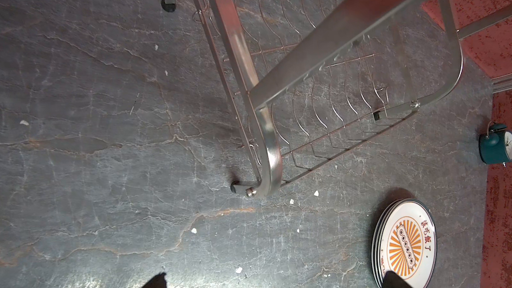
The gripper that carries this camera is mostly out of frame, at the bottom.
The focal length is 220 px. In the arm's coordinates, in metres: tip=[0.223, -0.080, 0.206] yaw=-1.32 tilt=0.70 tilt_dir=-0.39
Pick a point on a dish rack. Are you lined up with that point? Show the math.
Dish rack: at (286, 25)
Where the gripper would land if lowered vertically: (200, 217)
Gap right in the picture: about 0.124 m
Gap up in the picture: about 0.272 m
Picture right, in the arm's axes = (cos(yaw), sin(yaw)) = (cos(-1.32), sin(-1.32)) = (0.248, -0.969)
Picture up, in the arm's axes = (-sin(yaw), cos(yaw)) = (0.969, 0.248)
Move = gap right * picture right + gap up * picture up = 0.124 * (0.248, -0.969) + 0.272 * (0.969, 0.248) = (0.294, -0.053) m
Target = tip + move = (0.223, -0.080) + (0.294, -0.053) = (0.517, -0.133) m
Length of the move = sqrt(0.294^2 + (-0.053)^2) = 0.299 m
Lined up (within 0.02 m)? 0.299 >= 0.02, so no
